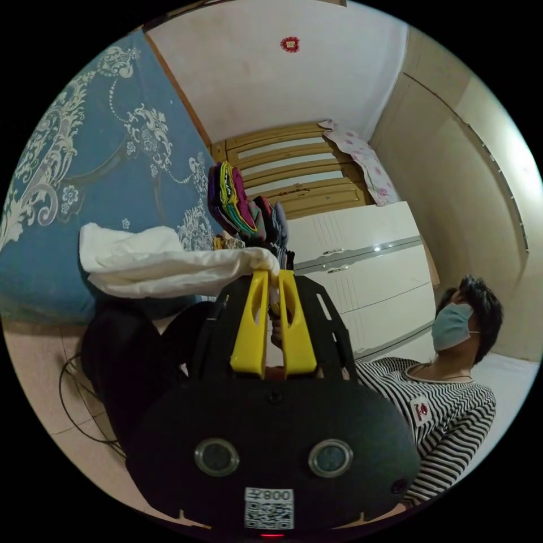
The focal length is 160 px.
does the point at (x=362, y=315) exceed 0.9 m in distance from the camera
(yes/no)
Yes
What's the straight distance from the point at (x=365, y=328) over to the point at (x=350, y=216)? Round it. Answer in a sentence.
The point at (x=365, y=328) and the point at (x=350, y=216) sit about 1.8 m from each other.
So how far away from us is the point at (x=358, y=147) in this picture? Round it. Answer in a sentence.
The photo places the point at (x=358, y=147) at a depth of 2.3 m.
What's the camera depth reading for the point at (x=350, y=216)? Round it. Answer in a sentence.
The depth of the point at (x=350, y=216) is 2.3 m.
Assess if the point at (x=365, y=328) is at a larger distance from the camera than the point at (x=279, y=190). (yes/no)
No
Camera distance of the point at (x=361, y=284)? Round it. Answer in a sentence.
As far as I can tell, the point at (x=361, y=284) is 2.2 m from the camera.
Distance, the point at (x=362, y=315) to the point at (x=408, y=248)? Round it. Answer in a sentence.
The estimated distance from the point at (x=408, y=248) to the point at (x=362, y=315) is 1.4 m.
